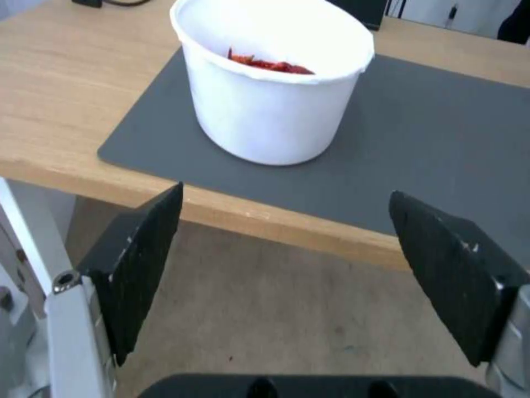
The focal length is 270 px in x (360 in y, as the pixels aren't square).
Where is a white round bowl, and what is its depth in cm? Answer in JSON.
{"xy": [271, 118], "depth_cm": 27.4}
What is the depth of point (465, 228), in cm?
9.3
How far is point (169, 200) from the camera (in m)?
0.115
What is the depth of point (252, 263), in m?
1.238
